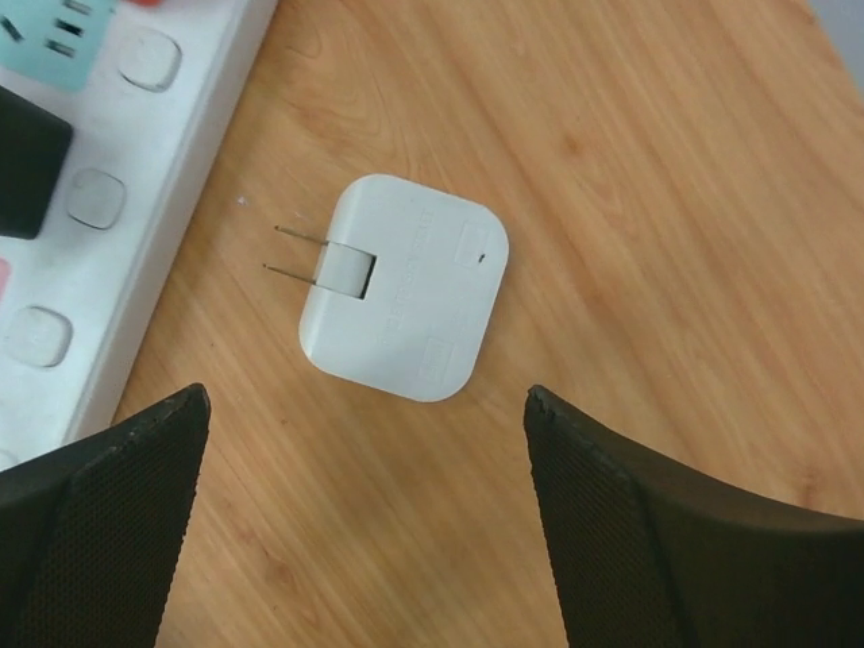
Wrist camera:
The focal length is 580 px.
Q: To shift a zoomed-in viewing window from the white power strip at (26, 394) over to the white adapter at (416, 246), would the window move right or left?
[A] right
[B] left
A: A
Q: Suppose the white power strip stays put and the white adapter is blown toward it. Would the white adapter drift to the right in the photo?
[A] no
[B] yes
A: A
